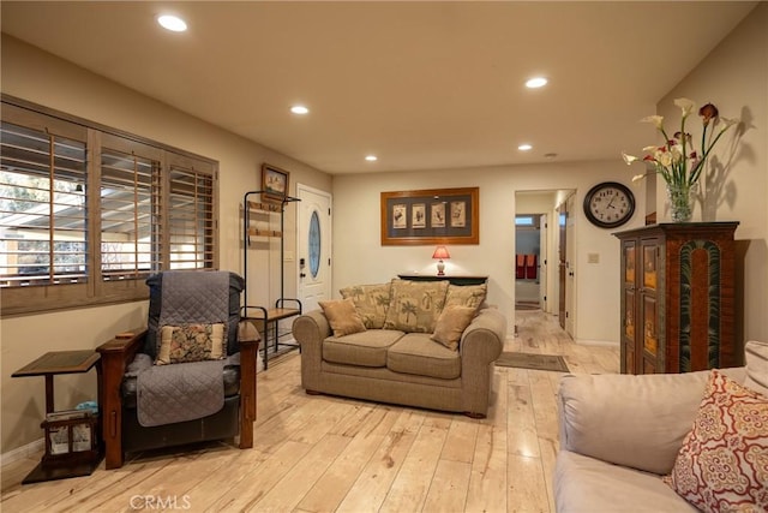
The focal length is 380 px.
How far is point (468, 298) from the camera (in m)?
3.41
